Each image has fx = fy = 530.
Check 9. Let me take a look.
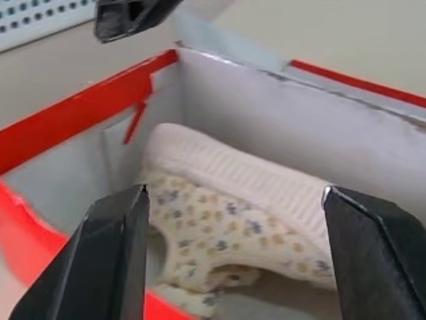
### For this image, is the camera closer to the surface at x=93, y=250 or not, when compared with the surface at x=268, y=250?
Yes

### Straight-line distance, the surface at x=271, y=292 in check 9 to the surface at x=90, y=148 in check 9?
11.7 centimetres

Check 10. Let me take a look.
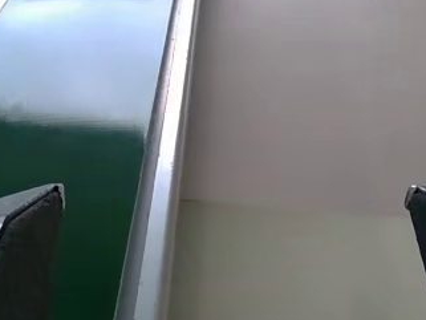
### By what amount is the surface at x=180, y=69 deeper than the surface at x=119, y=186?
3.8 centimetres

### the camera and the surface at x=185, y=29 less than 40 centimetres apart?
Yes

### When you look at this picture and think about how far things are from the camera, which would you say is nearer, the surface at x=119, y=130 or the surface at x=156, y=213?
The surface at x=156, y=213

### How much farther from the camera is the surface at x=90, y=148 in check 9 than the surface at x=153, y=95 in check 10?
9.0 centimetres

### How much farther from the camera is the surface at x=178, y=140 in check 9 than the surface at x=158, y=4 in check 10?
4.4 centimetres

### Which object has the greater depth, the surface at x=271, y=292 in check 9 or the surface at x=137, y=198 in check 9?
The surface at x=271, y=292 in check 9

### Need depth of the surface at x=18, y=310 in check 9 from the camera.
6.6 centimetres

